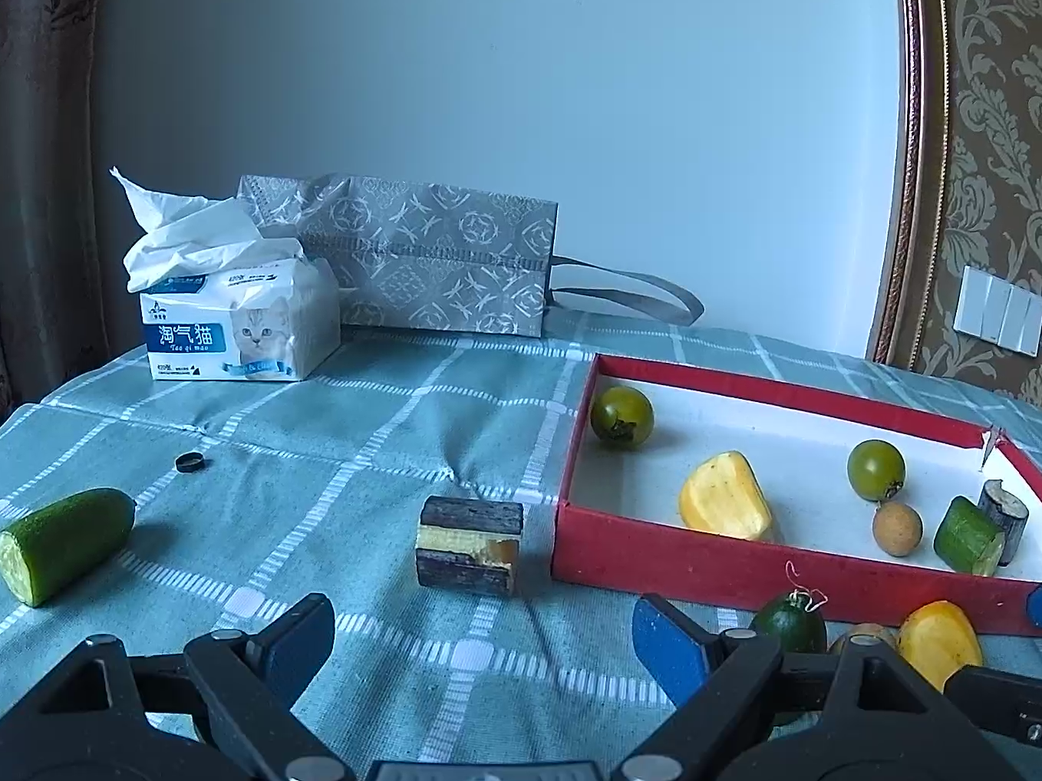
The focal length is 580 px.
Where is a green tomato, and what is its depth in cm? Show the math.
Location: (621, 413)
Endpoints: (622, 386), (622, 447)
Size in pixels = 447 - 386 = 61 px
Physical size ≈ 3.4 cm
Distance = focal length · physical size / size in pixels = 580 · 3.4 / 61 = 32.3 cm
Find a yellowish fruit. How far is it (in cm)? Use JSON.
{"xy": [936, 637], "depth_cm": 15.2}
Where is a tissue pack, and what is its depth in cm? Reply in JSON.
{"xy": [262, 322], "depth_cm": 35.7}
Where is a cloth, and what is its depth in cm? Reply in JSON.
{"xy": [322, 471], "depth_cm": 27.8}
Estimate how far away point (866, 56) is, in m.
0.488
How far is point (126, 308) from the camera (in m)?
0.866
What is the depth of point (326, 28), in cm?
62.5
